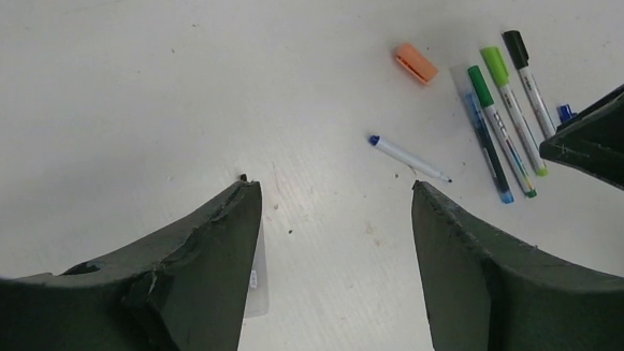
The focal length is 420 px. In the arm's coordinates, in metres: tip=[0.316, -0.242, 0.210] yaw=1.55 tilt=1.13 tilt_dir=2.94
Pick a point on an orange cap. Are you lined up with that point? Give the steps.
Orange cap: pixel (409, 57)
Spot straight below the gripper: (249, 212)
Offset right in the picture ≈ 0.130 m
Offset up in the picture ≈ 0.138 m
Picture right, in the arm's axes = (cos(yaw), sin(yaw)) = (cos(1.55), sin(1.55)) = (0.021, 1.000)
Picture up, in the arm's axes = (-sin(yaw), cos(yaw)) = (-1.000, 0.021)
Move = offset right × picture right + offset up × picture up = 0.130 × (0.021, 1.000) + 0.138 × (-1.000, 0.021) = (-0.135, 0.133) m
Goal = tip + move = (0.316, -0.242) + (-0.135, 0.133) = (0.181, -0.109) m
Distance to move = √((-0.135)² + 0.133²) = 0.190 m
Lined up (within 0.02 m)? 0.190 ≥ 0.02, so no
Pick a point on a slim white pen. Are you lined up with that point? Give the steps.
Slim white pen: pixel (382, 145)
Spot straight below the gripper: (249, 212)
Offset right in the picture ≈ 0.111 m
Offset up in the picture ≈ 0.060 m
Picture right, in the arm's axes = (cos(yaw), sin(yaw)) = (cos(1.55), sin(1.55)) = (0.021, 1.000)
Picture up, in the arm's axes = (-sin(yaw), cos(yaw)) = (-1.000, 0.021)
Move = offset right × picture right + offset up × picture up = 0.111 × (0.021, 1.000) + 0.060 × (-1.000, 0.021) = (-0.058, 0.112) m
Goal = tip + move = (0.316, -0.242) + (-0.058, 0.112) = (0.258, -0.130) m
Distance to move = √((-0.058)² + 0.112²) = 0.126 m
Lined up (within 0.02 m)? 0.126 ≥ 0.02, so no
